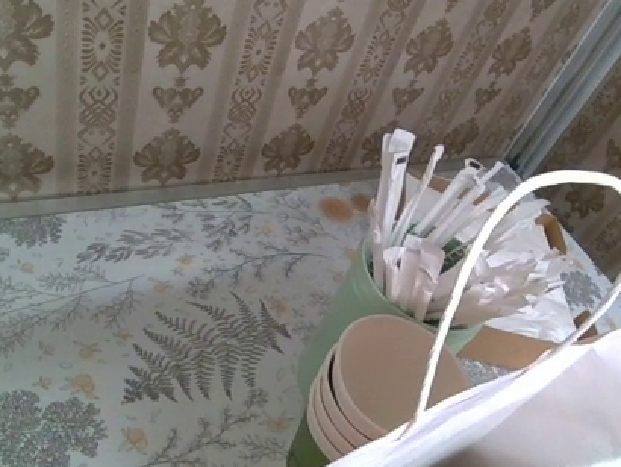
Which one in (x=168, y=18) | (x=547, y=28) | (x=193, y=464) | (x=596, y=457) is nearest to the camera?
(x=596, y=457)

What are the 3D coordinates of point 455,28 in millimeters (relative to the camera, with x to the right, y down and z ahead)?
(164, -230, 673)

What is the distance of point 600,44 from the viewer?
2.591ft

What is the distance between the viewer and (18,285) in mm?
493

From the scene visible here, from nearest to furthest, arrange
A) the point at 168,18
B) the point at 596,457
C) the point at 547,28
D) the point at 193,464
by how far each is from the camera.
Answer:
the point at 596,457 → the point at 193,464 → the point at 168,18 → the point at 547,28

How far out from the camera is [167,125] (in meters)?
0.593

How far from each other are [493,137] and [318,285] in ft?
1.437

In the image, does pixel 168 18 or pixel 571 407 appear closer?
pixel 571 407

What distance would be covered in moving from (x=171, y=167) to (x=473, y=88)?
1.306ft

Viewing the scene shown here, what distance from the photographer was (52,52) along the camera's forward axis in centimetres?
49.1

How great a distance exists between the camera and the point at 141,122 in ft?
1.892

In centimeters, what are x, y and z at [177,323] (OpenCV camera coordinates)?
(-11.3, 7.8, 51.3)

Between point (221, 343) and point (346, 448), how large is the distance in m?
0.197

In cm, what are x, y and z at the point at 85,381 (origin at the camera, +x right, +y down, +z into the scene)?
(-17.1, 11.3, 45.3)

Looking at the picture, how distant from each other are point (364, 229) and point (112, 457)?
36.6 centimetres

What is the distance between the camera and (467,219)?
17.09 inches

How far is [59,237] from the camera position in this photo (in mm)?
539

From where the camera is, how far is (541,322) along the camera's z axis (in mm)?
592

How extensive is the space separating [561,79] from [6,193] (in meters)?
0.718

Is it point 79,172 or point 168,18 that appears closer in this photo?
point 168,18

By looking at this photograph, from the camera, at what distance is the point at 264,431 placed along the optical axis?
46.6 centimetres

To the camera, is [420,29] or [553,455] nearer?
[553,455]

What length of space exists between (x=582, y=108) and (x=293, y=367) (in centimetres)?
60.4
